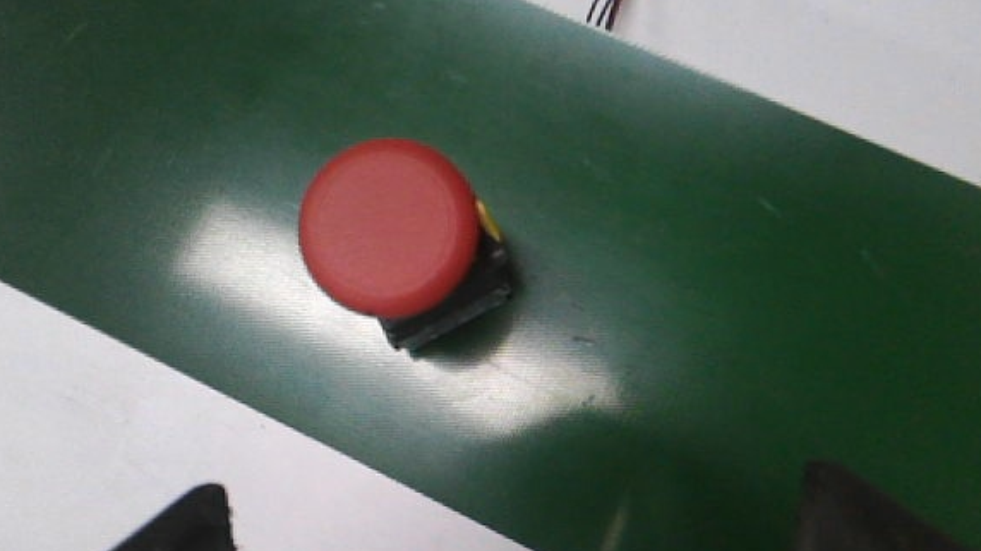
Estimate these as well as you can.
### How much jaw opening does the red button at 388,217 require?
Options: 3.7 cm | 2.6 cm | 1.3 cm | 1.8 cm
3.7 cm

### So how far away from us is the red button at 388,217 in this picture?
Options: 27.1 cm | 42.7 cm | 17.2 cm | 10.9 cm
17.2 cm

